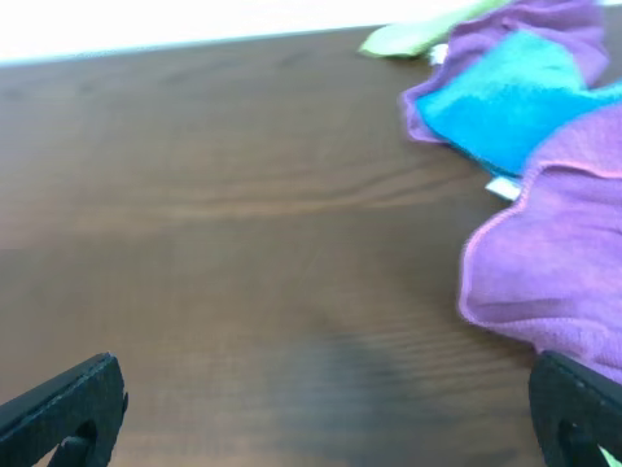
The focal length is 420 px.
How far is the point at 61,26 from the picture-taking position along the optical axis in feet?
1.844

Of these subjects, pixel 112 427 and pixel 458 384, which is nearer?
pixel 112 427

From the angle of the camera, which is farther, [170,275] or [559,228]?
[170,275]

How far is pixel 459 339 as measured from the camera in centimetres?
24.9

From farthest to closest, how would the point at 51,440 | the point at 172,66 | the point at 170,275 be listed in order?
1. the point at 172,66
2. the point at 170,275
3. the point at 51,440

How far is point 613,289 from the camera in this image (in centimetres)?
23.3

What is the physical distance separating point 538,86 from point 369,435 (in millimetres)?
248

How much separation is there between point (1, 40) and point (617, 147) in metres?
0.713

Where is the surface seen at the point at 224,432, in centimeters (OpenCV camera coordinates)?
(-4.5, 10.5, 22.3)

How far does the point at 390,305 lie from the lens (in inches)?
10.56

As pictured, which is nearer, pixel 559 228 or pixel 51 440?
pixel 51 440

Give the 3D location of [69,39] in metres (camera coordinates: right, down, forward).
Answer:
(-0.329, -0.264, 0.574)

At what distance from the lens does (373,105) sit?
16.80 inches

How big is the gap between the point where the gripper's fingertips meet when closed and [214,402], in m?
0.161

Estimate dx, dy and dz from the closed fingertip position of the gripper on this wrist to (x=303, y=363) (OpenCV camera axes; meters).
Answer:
(-0.006, 0.042, 0.151)

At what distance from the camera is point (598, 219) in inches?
9.83

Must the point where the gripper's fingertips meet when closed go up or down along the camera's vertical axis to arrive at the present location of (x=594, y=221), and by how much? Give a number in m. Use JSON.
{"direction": "up", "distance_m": 0.042}

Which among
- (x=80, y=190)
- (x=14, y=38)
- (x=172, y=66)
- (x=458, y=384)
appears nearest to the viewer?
(x=458, y=384)

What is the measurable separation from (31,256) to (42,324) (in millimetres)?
69

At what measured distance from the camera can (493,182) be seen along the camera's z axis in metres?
0.317

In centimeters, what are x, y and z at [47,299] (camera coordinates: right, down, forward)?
(-18.1, 4.5, 29.0)

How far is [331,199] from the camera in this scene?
338 mm

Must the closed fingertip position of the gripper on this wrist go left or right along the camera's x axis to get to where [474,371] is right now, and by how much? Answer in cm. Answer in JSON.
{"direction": "right", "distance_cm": 9.1}

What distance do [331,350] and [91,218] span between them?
226 mm

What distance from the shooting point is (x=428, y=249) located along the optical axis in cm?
29.6

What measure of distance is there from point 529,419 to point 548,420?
0.507 feet

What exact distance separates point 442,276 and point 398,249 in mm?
36
